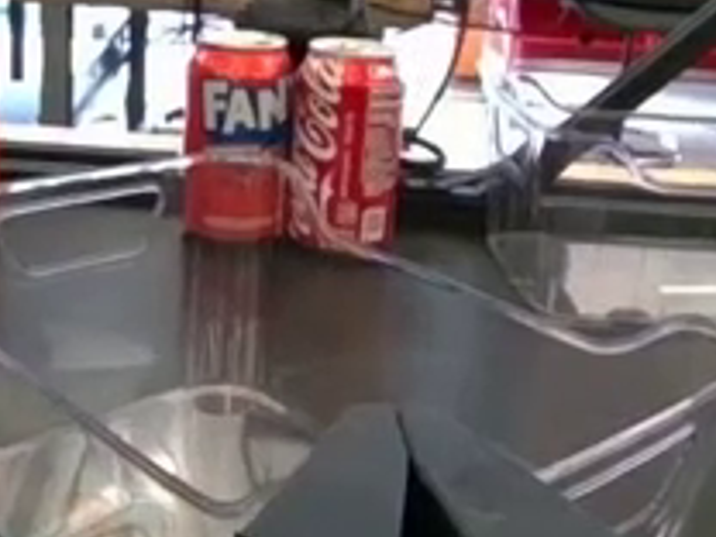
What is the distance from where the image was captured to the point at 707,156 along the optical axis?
0.758 metres

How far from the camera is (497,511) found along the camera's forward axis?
8.2cm

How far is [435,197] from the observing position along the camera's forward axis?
77.4 cm

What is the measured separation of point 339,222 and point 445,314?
0.337 feet

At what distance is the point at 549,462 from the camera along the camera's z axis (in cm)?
47.9

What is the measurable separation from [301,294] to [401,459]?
0.536 meters

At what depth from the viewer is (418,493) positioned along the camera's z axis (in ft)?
0.285

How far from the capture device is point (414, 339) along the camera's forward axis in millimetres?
585

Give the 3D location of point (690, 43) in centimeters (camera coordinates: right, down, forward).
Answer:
(21.5, -14.7, 74.0)

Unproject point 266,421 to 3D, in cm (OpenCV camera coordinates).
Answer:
(-4.1, 6.7, 48.7)

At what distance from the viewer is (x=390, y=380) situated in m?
0.535

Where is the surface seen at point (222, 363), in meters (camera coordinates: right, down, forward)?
(-0.067, 0.046, 0.540)

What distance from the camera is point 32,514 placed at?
0.388 meters

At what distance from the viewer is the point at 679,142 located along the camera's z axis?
2.467 feet
